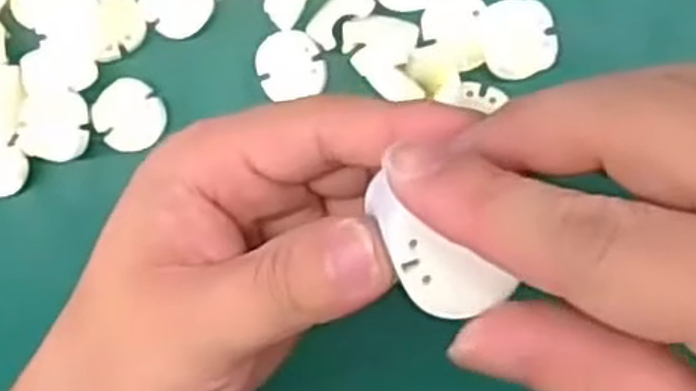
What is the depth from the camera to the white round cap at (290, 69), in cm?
35.1
